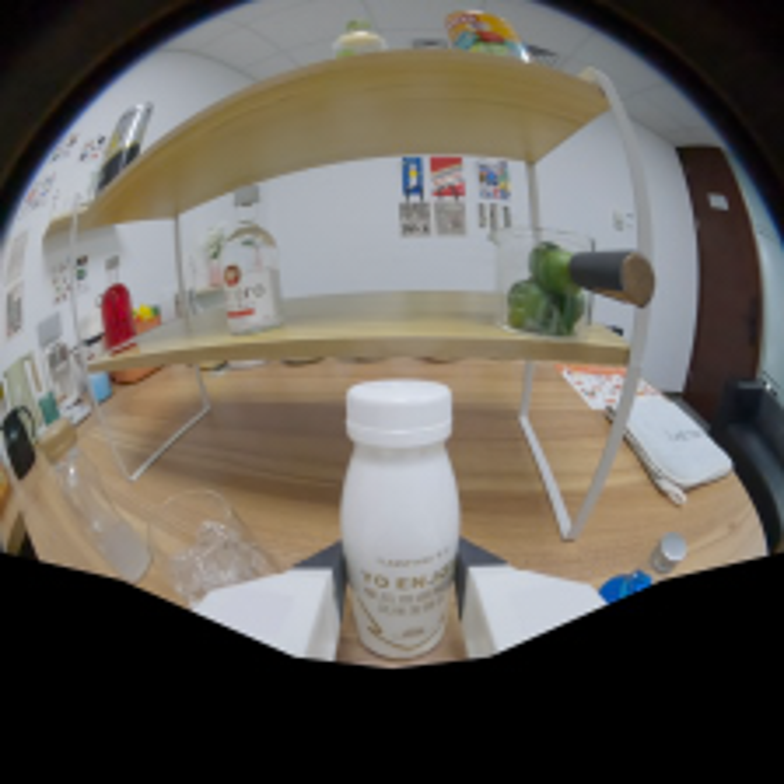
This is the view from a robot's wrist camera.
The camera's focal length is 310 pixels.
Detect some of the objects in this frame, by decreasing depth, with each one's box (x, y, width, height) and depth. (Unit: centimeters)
1. clear glass cup: [150, 490, 126, 116]; 15.6 cm
2. clear glass bottle: [220, 186, 64, 150]; 15.6 cm
3. silver bottle cap: [234, 186, 25, 20]; 14.6 cm
4. green fruit: [508, 280, 48, 52]; 13.6 cm
5. clear glass cup: [490, 228, 105, 108]; 13.1 cm
6. green fruit: [550, 290, 34, 46]; 12.8 cm
7. green fruit: [528, 242, 53, 52]; 12.2 cm

